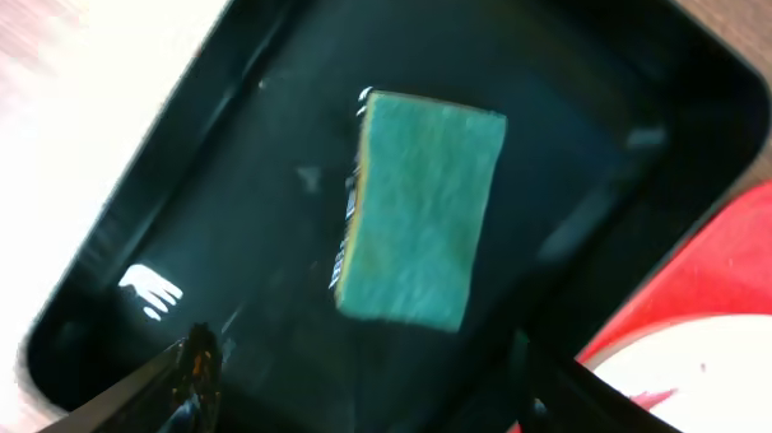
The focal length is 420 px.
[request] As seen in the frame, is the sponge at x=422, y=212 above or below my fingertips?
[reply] The sponge at x=422, y=212 appears above the fingertips in the frame.
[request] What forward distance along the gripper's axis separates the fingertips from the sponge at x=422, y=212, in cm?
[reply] 7.4 centimeters more.
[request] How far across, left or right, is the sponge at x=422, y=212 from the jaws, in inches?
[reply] For the sponge at x=422, y=212: 0.9 inches right.
